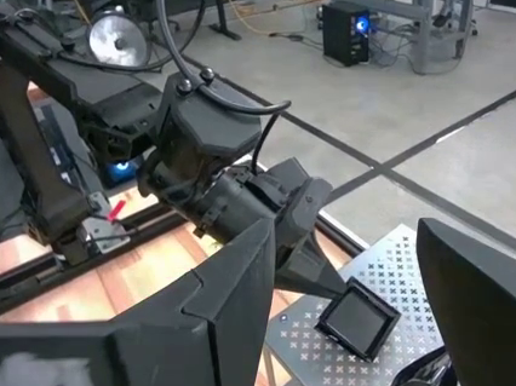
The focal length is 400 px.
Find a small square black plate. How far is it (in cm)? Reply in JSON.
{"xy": [359, 318], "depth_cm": 40.1}
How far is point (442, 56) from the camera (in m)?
3.56
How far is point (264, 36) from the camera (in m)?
4.55
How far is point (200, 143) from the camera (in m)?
0.27
